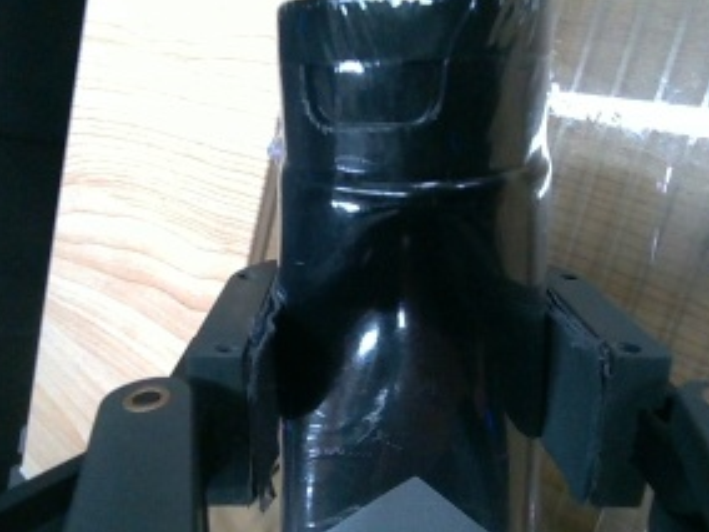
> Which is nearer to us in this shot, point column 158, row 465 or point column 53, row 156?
point column 158, row 465
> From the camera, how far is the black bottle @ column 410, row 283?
7.4 centimetres
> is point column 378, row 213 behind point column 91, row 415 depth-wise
no
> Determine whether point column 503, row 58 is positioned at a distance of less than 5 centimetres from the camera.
no
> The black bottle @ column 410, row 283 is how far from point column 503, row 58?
3.1 centimetres
